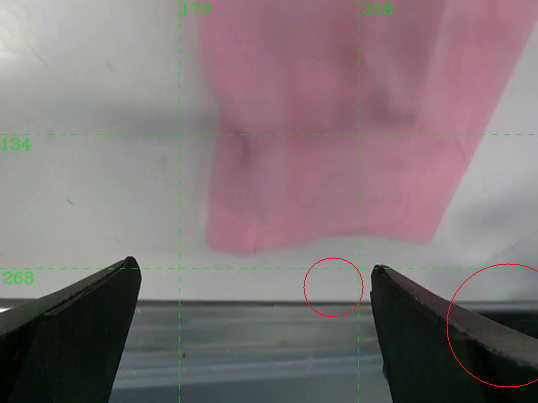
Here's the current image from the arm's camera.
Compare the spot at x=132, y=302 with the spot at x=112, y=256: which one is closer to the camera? spot at x=132, y=302
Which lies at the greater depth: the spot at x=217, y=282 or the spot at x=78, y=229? spot at x=217, y=282
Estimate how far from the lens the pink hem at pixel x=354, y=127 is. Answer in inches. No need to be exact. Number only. 10
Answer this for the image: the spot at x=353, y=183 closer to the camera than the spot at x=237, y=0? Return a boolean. false
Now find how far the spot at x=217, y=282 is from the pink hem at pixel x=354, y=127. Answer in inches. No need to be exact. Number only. 6
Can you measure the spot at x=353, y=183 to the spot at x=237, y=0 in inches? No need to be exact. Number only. 5
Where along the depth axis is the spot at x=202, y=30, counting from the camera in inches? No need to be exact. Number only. 8
